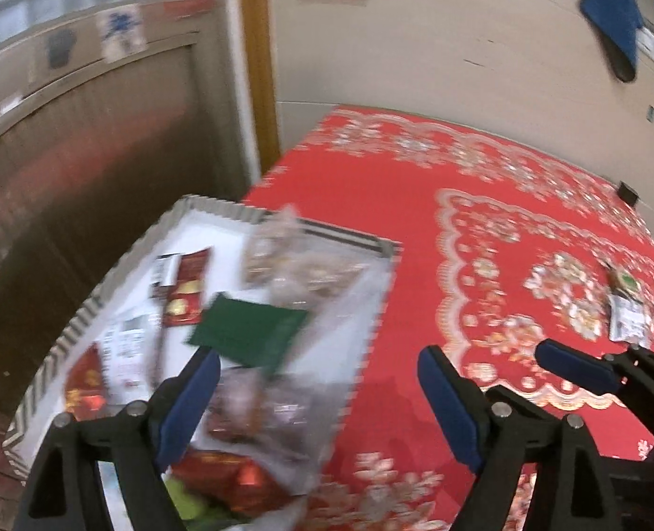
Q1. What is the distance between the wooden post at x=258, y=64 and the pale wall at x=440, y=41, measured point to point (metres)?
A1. approx. 0.404m

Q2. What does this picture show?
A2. A tilted view of a table with a red floral cloth and a white box with striped edges holding assorted packets, with dark gripper jaws in the foreground.

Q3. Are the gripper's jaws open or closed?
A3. They are open.

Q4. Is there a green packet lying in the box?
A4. Yes, there is.

